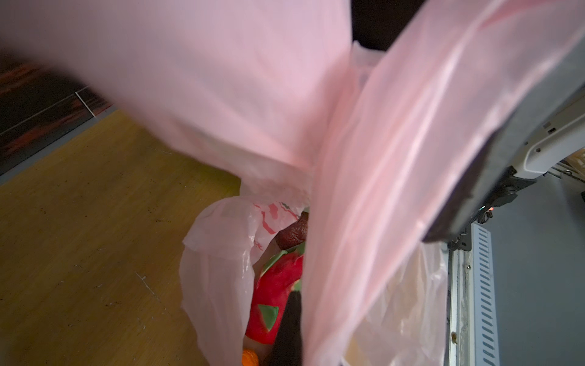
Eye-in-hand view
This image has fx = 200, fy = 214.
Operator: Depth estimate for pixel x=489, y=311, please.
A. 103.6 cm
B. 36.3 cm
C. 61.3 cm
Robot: B. 36.3 cm
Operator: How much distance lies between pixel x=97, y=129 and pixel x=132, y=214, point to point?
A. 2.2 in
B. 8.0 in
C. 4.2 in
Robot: B. 8.0 in
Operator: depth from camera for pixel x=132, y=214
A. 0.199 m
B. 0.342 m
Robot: B. 0.342 m
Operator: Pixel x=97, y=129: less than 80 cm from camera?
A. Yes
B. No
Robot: A. Yes
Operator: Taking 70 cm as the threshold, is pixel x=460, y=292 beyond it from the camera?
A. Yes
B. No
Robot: B. No
